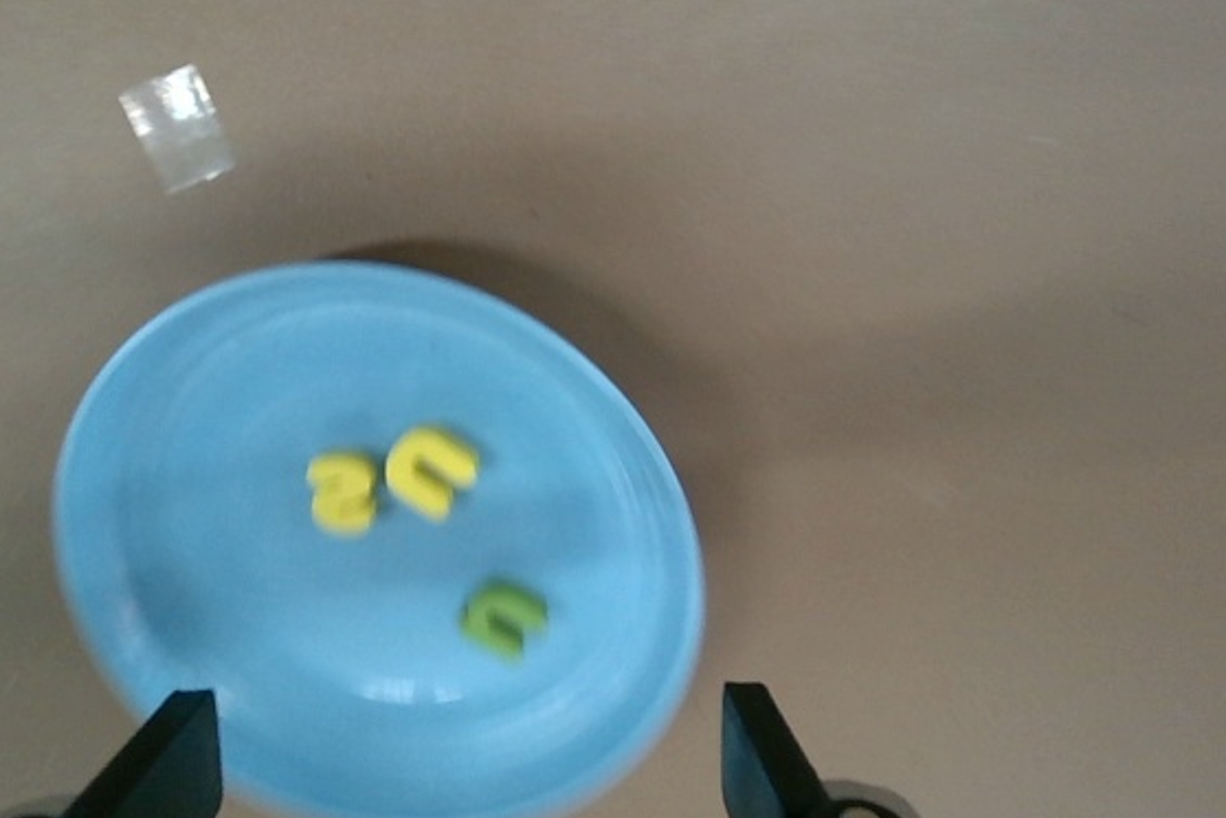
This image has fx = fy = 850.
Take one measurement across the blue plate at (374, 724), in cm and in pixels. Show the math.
Actual size ≈ 19.7 cm
Edges: (124, 346), (640, 757)
Apparent size = √((640 - 124)² + (757 - 346)²) = 660 px
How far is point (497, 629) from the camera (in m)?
0.272
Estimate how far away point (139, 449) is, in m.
0.260
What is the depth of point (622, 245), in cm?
23.5
